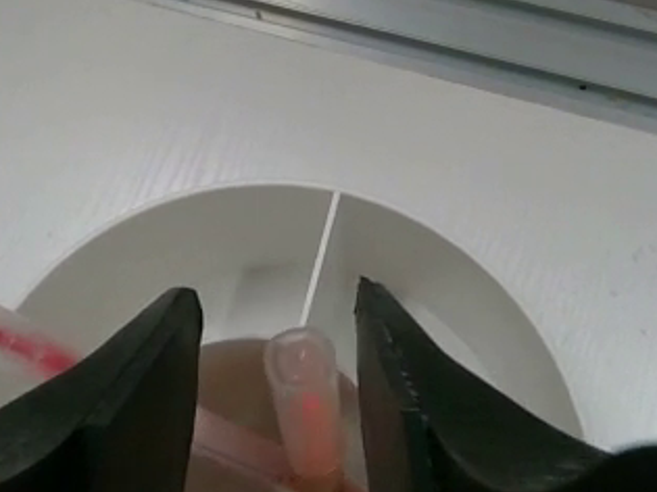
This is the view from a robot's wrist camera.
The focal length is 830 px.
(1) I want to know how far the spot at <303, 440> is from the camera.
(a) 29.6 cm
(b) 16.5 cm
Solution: (b)
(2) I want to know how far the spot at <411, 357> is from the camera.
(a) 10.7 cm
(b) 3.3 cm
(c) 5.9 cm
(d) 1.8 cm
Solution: (a)
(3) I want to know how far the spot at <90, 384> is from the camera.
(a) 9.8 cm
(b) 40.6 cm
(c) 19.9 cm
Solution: (a)
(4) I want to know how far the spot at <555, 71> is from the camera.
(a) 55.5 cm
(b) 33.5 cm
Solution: (b)
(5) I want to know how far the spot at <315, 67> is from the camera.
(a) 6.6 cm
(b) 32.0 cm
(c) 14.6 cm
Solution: (b)
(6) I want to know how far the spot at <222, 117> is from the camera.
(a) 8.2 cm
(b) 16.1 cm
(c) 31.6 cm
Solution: (c)
